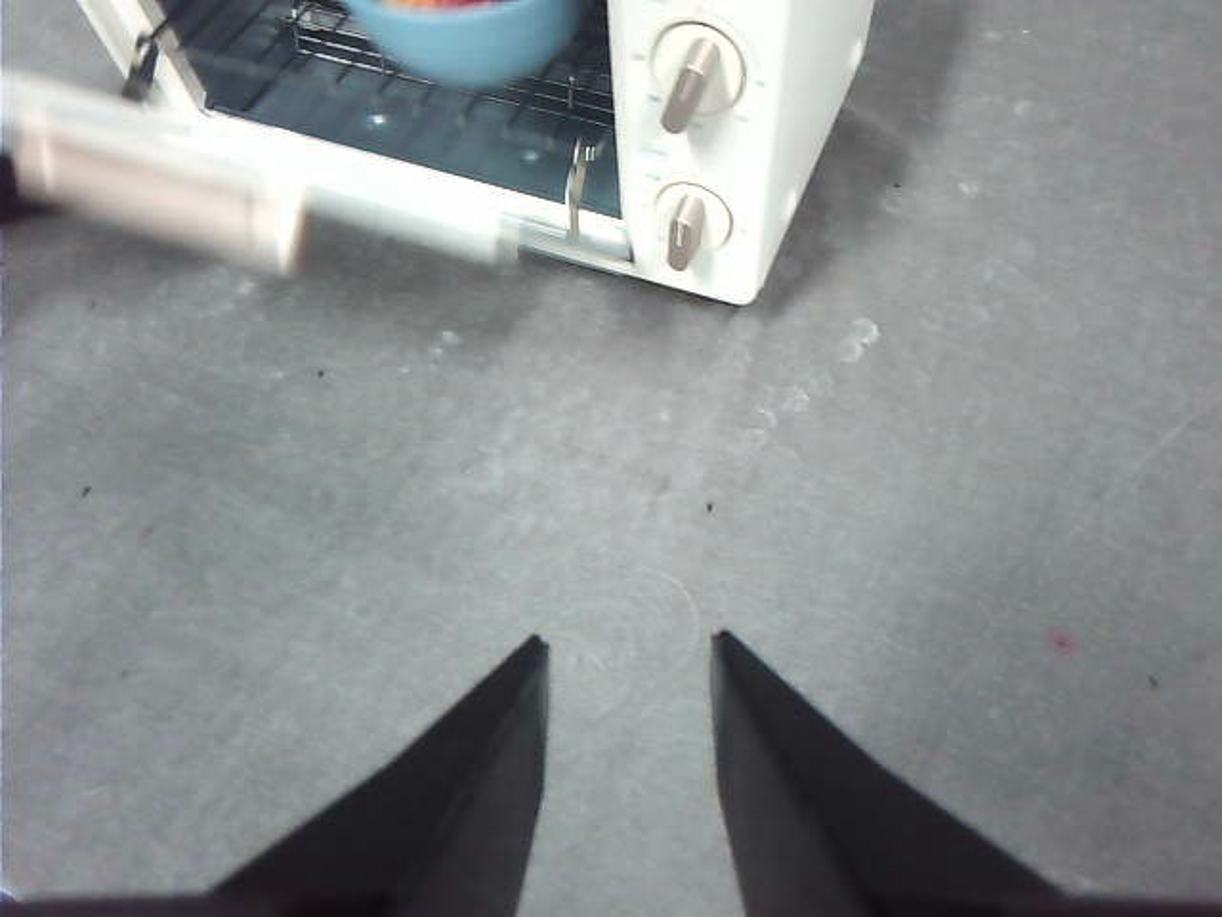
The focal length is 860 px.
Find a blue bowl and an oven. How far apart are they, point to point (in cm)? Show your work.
Blue bowl: pixel (499, 42), depth ≈ 35.4 cm
Oven: pixel (655, 157), depth ≈ 36.5 cm
Offset across the image ≈ 7.8 cm
Depth offset = 36.5 - 35.4 = 1.1 cm
Straight-line distance = sqrt(offset across the image^2 + depth offset^2) = sqrt(7.8^2 + 1.1^2) = 7.9 cm
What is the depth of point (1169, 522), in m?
0.39
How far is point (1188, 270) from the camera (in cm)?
45.8
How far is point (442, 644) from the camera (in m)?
0.37
